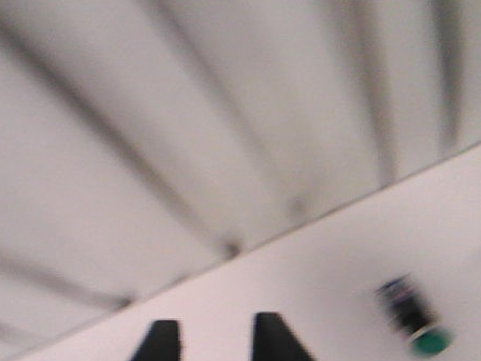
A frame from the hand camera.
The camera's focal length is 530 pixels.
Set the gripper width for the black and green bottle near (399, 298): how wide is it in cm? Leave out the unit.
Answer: 3.3
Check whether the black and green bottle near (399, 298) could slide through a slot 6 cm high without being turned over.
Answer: yes
